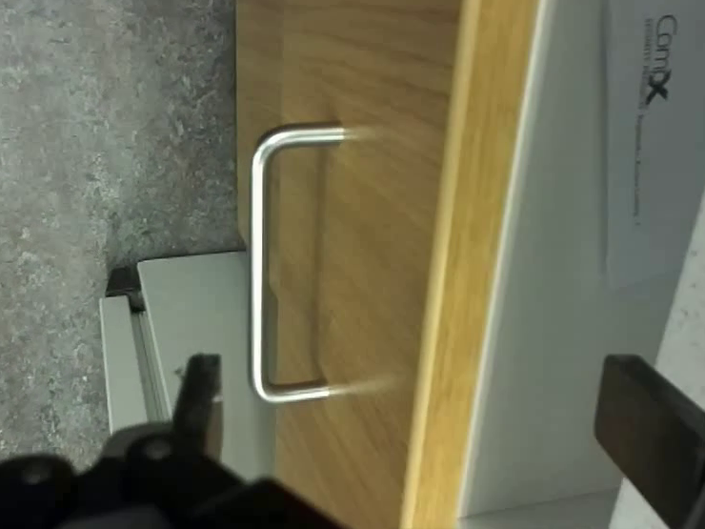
handle pixel: (258, 258)
can see the can: 0
distance camera to the paper located at (669, 115) (millimetres): 334
